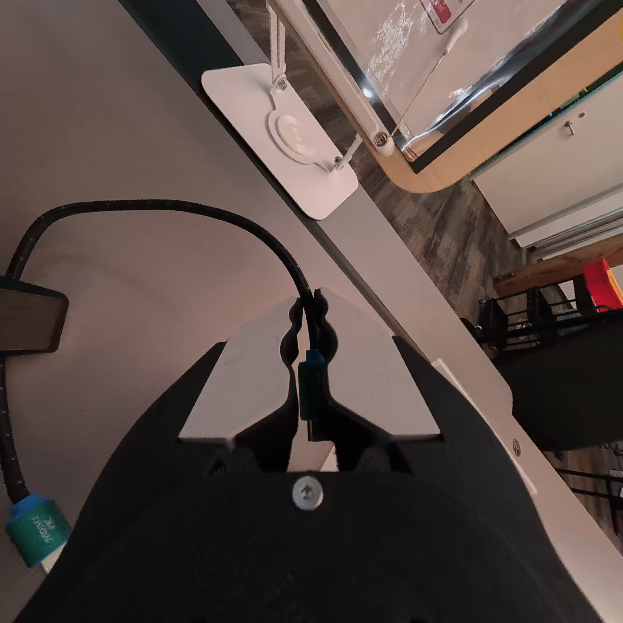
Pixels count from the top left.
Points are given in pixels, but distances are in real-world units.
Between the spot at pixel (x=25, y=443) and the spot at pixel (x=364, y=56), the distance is 380 millimeters.
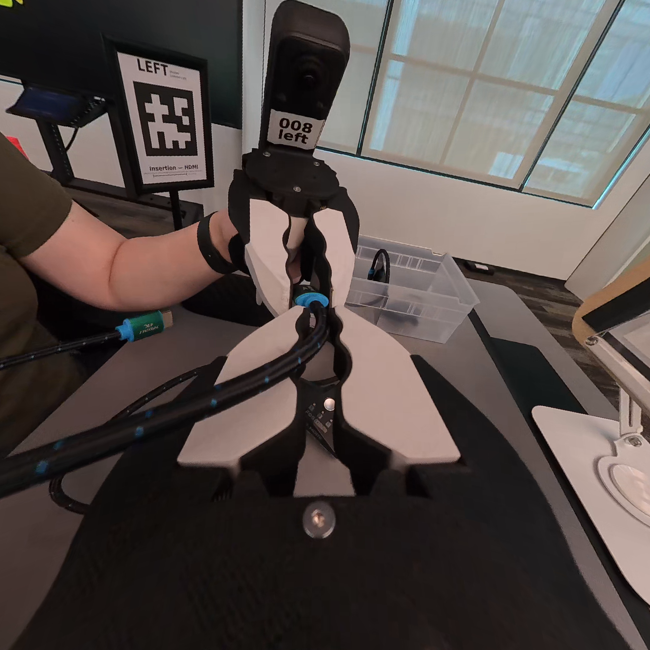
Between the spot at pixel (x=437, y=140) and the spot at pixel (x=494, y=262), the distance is 1347 millimeters.
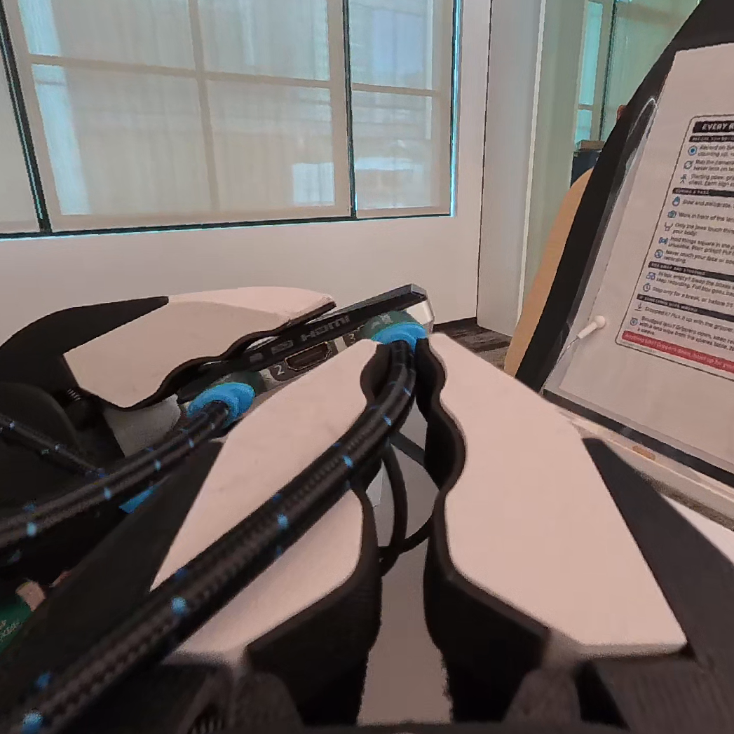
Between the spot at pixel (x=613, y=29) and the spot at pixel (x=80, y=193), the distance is 3628 millimeters.
